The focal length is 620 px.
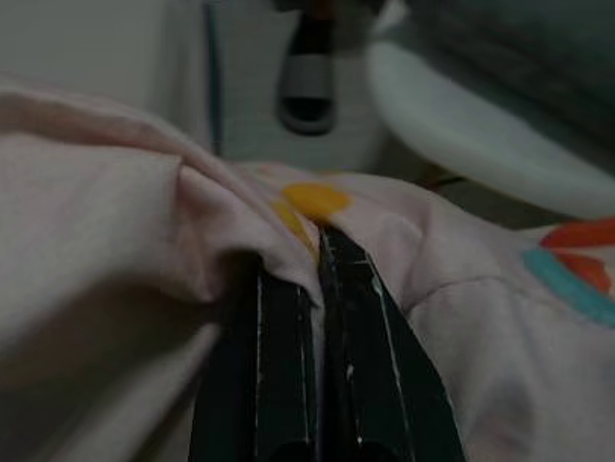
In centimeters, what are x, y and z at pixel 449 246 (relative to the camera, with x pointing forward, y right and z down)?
(10.9, 2.4, 0.2)

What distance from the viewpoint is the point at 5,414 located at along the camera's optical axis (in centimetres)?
7.6

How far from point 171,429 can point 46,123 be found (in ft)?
0.162

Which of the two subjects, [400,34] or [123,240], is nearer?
[123,240]

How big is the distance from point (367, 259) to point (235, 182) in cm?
2.4

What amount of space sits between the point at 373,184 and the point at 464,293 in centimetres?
3.9

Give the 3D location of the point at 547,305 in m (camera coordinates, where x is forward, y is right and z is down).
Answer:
(0.103, 0.038, 0.012)

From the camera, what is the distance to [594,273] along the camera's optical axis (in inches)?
5.22

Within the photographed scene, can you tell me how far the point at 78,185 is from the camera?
0.077m

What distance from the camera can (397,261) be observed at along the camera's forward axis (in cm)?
11.3

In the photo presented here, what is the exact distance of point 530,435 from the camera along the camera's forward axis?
3.65 inches

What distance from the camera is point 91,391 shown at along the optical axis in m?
0.084

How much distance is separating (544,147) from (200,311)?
584 millimetres

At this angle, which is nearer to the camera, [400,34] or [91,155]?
[91,155]

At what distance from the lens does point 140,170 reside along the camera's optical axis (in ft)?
0.268

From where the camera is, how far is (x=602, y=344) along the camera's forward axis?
104mm

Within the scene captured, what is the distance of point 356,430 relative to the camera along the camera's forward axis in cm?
7.0

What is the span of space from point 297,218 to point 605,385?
0.054m

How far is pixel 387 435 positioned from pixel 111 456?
0.127 ft

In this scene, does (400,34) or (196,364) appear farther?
(400,34)

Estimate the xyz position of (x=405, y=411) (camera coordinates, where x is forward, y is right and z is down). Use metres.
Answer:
(0.073, 0.011, 0.020)
